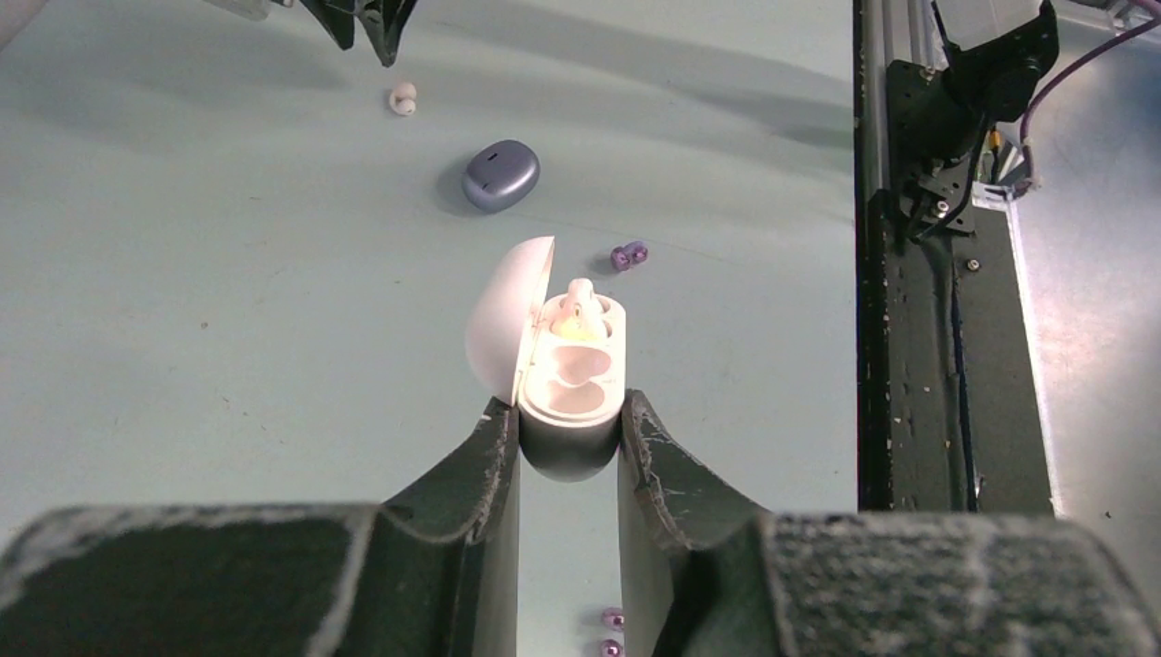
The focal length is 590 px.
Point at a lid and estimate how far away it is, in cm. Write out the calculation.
Location: (501, 322)
Endpoints: (477, 306), (535, 321)
Size in pixels = √((535 - 477)² + (321 - 306)²) = 60 px
Physical size ≈ 1.4 cm
Distance = focal length × physical size / size in pixels = 590 × 1.4 / 60 = 13.8 cm
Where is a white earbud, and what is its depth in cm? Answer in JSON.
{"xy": [400, 101], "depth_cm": 48.7}
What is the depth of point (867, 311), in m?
0.471
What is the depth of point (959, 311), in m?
0.468
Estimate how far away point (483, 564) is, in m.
0.071
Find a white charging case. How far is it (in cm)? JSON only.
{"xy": [553, 375], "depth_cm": 13.1}
